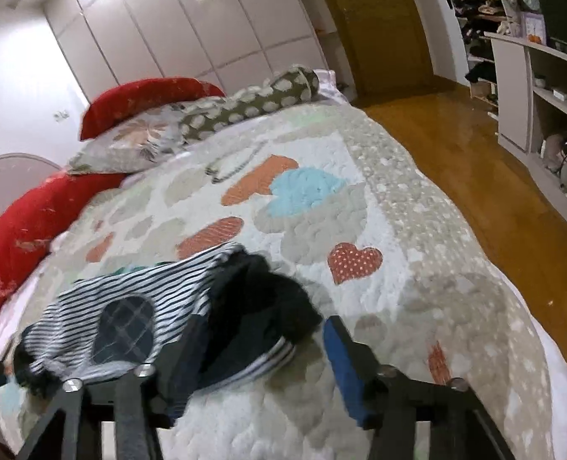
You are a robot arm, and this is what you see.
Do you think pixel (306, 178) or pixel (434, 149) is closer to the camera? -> Pixel (306, 178) is closest.
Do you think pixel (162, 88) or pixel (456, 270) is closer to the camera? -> Pixel (456, 270) is closest.
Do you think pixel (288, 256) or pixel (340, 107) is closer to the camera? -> Pixel (288, 256) is closest.
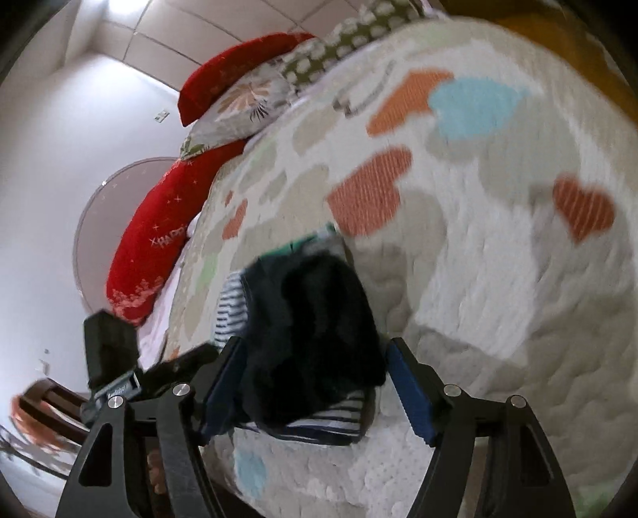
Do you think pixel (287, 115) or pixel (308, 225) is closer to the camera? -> Pixel (308, 225) is closest.
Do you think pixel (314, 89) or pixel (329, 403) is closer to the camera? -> Pixel (329, 403) is closest.
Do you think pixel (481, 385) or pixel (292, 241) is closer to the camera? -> Pixel (481, 385) is closest.
